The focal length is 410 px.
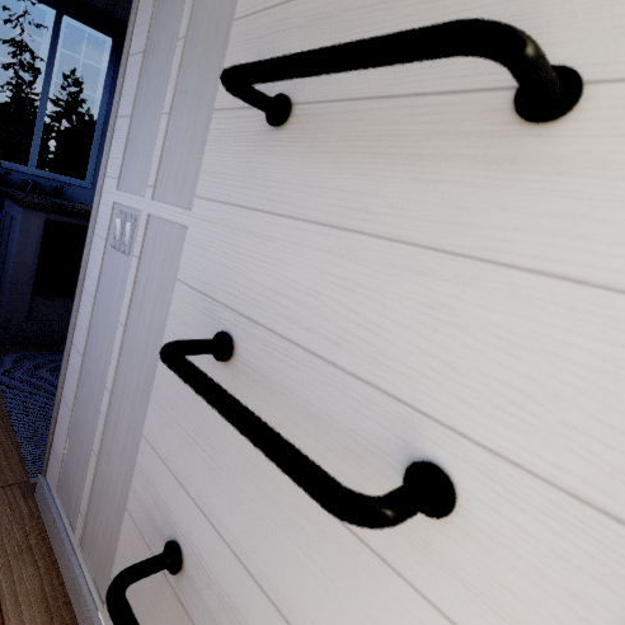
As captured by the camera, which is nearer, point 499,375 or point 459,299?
point 499,375

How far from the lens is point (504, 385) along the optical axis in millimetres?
487

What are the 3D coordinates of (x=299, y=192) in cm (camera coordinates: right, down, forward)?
(-2, -23, 76)

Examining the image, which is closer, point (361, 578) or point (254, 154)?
point (361, 578)

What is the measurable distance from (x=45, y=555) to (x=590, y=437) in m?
1.79

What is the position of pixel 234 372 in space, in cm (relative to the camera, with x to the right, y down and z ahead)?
(-16, 12, 88)

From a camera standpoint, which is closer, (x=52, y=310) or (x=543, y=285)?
(x=543, y=285)

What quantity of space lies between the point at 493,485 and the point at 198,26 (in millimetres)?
1291

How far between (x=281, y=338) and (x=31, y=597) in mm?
1315

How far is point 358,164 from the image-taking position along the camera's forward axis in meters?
0.66

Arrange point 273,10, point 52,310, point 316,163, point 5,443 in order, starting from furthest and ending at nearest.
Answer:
point 52,310, point 5,443, point 273,10, point 316,163

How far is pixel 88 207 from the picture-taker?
368 centimetres

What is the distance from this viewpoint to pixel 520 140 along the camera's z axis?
479 millimetres

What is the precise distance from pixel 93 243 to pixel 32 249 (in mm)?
1838

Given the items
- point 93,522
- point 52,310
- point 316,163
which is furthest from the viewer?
point 52,310

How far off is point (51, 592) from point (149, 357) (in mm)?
884

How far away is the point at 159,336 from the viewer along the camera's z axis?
1.14 m

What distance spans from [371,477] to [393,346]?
0.20m

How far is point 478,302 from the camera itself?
51 cm

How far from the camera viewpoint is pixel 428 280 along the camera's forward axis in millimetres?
562

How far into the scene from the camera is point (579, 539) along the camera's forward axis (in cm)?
43

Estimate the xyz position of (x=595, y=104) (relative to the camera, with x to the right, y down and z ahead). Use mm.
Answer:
(315, -231, 424)

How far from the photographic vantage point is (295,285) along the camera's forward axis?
29.7 inches
